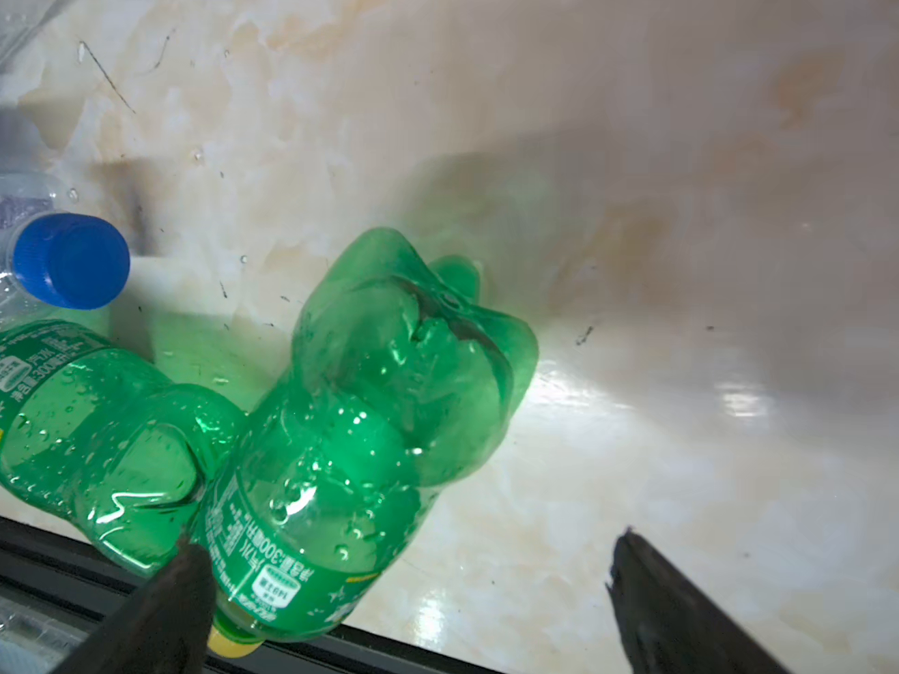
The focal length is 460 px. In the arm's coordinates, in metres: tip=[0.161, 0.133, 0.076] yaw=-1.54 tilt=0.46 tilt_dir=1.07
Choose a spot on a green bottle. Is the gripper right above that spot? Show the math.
Green bottle: pixel (104, 441)
Going straight down, the gripper lands at: (435, 506)
Gap right in the image ≈ -0.116 m
Gap up in the image ≈ -0.008 m (measured parallel to the ground, though from here the point appears above the landing spot)
Image right, in the arm's axes = (cos(yaw), sin(yaw)) = (cos(-1.54), sin(-1.54)) = (0.031, -1.000)
Image up, in the arm's axes = (-sin(yaw), cos(yaw)) = (1.000, 0.031)
Move = gap right × image right + gap up × image up = -0.116 × (0.031, -1.000) + (-0.008) × (1.000, 0.031) = (-0.012, 0.116) m
Goal = tip + move = (0.161, 0.133) + (-0.012, 0.116) = (0.149, 0.249) m
Distance to move = √((-0.012)² + 0.116²) = 0.117 m
Lined up (within 0.02 m)? 0.117 ≥ 0.02, so no
